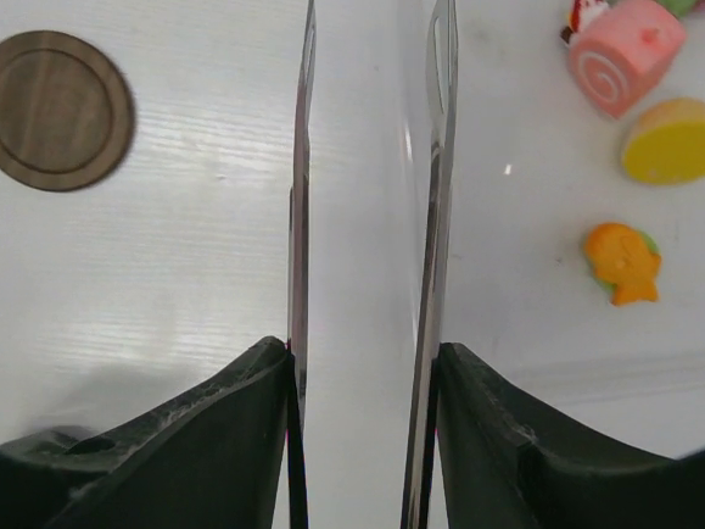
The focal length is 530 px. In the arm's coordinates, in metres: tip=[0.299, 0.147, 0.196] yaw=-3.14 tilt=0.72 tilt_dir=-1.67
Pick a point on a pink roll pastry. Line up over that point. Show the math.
Pink roll pastry: pixel (626, 48)
Where the gripper would land: (338, 262)
Gap right in the picture ≈ 0.150 m
Gap up in the picture ≈ 0.121 m
Picture right, in the arm's axes = (cos(yaw), sin(yaw)) = (cos(-3.14), sin(-3.14)) = (-1.000, -0.002)
Picture up, in the arm's axes = (-sin(yaw), cos(yaw)) = (0.002, -1.000)
Move = gap right × picture right + gap up × picture up = 0.150 × (-1.000, -0.002) + 0.121 × (0.002, -1.000) = (-0.150, -0.121) m
Goal = tip + move = (0.299, 0.147) + (-0.150, -0.121) = (0.149, 0.026) m
Length of the move = √((-0.150)² + (-0.121)²) = 0.193 m
Already lined up (within 0.02 m)? 0.193 ≥ 0.02, so no
